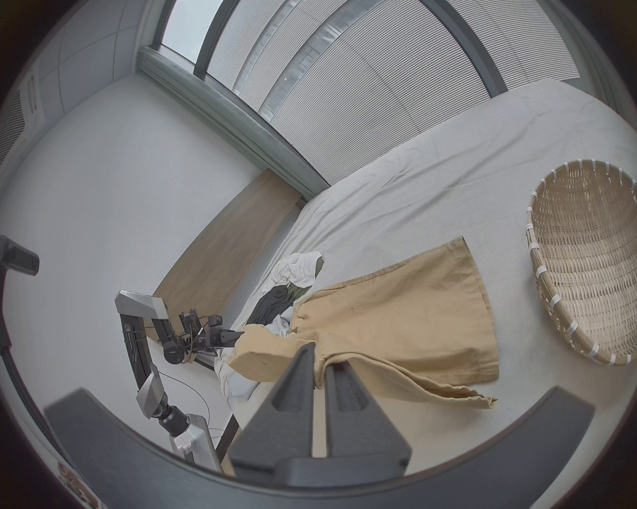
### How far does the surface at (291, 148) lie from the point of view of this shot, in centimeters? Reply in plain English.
The surface at (291, 148) has a depth from the camera of 124 cm.

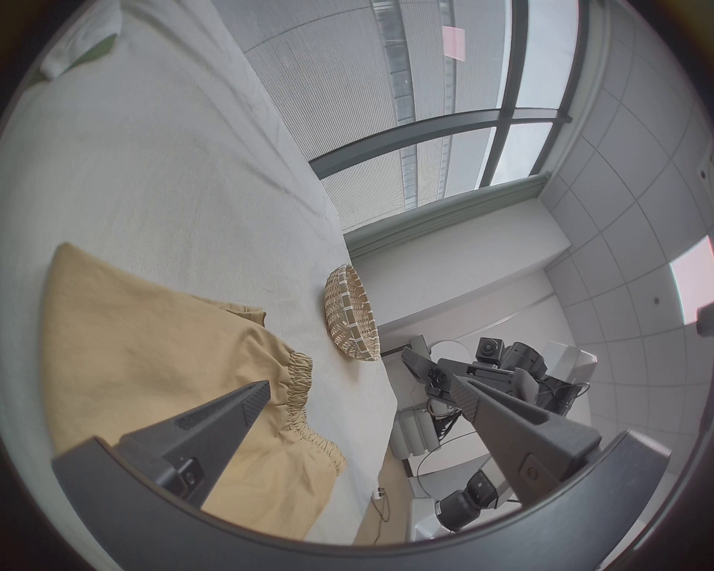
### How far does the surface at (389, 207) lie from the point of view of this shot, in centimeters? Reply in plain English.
The surface at (389, 207) has a depth from the camera of 169 cm.

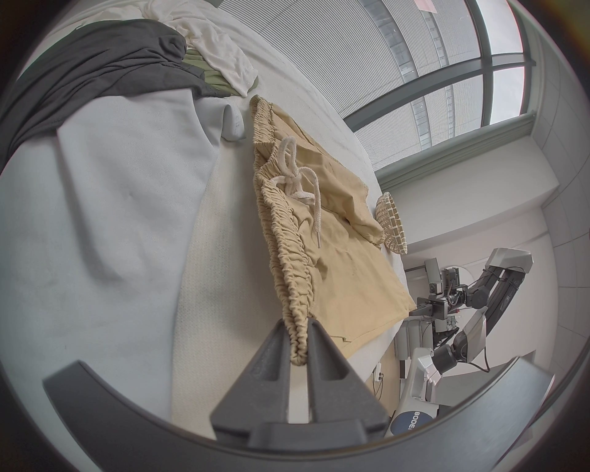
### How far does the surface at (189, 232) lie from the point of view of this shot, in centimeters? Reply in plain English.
The surface at (189, 232) has a depth from the camera of 11 cm.

